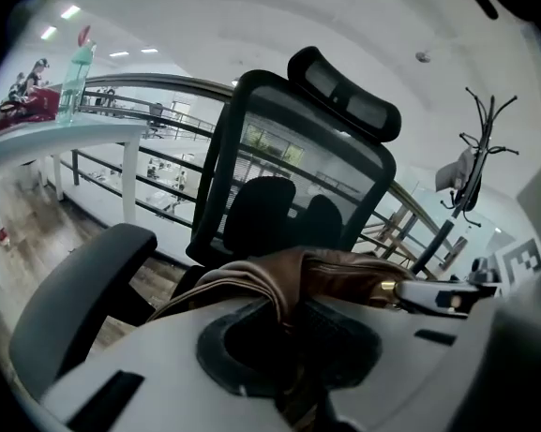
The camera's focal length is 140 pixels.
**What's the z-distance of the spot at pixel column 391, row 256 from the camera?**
35.4 in.

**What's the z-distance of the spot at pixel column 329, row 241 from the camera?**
15.1 in.

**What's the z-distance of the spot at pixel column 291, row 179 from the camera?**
13.1 in.

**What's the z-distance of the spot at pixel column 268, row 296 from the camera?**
3.7 in.

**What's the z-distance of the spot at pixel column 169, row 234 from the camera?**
31.7 in.

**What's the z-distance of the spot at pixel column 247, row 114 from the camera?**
11.2 in.

